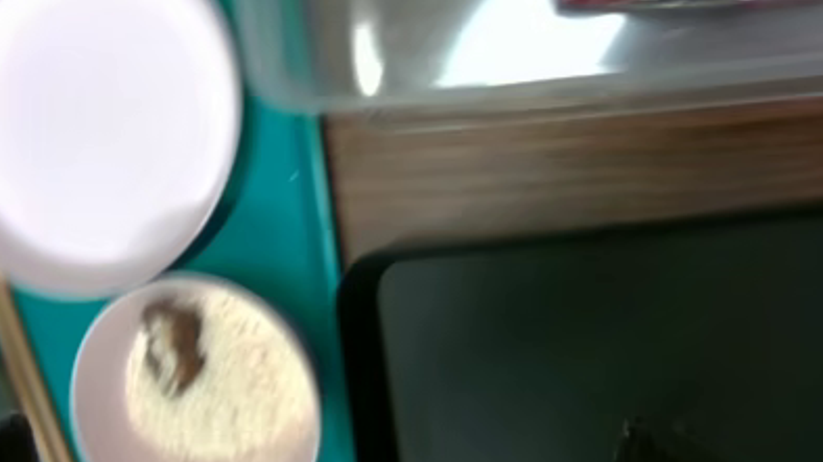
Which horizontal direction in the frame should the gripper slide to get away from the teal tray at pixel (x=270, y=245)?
right
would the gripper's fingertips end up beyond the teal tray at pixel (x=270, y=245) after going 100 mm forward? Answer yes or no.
no
